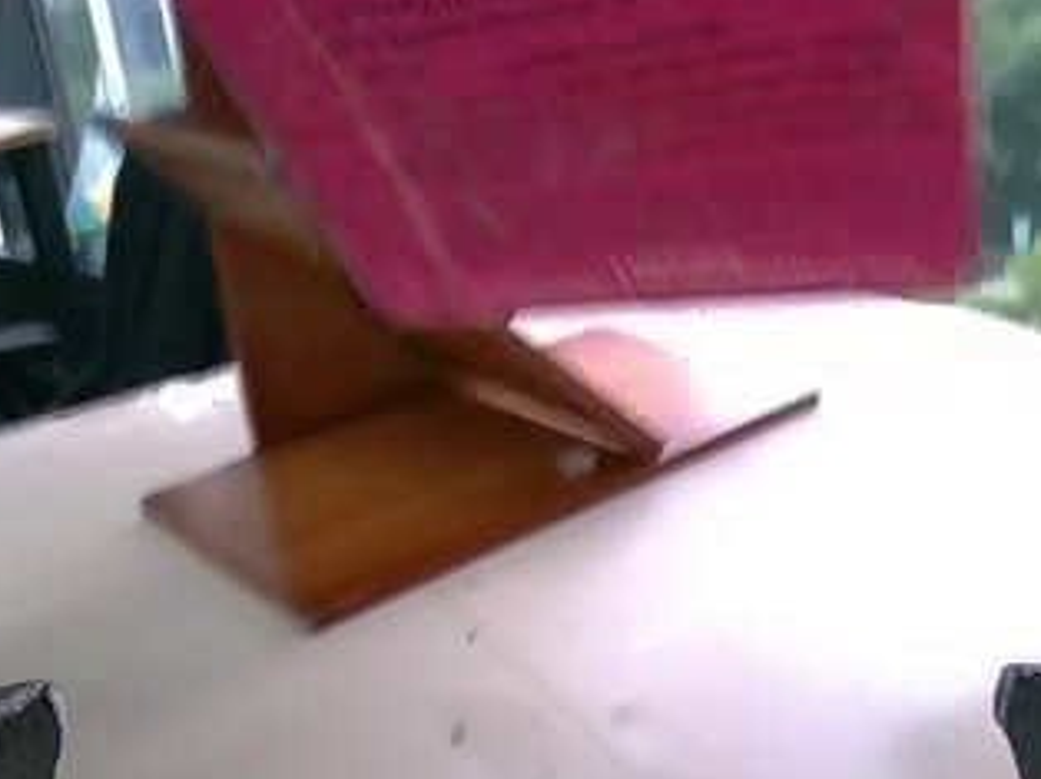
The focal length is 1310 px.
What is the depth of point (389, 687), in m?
0.452
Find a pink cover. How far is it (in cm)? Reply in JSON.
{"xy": [591, 11], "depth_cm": 26.3}
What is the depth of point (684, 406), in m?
0.610
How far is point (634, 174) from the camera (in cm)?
29.2
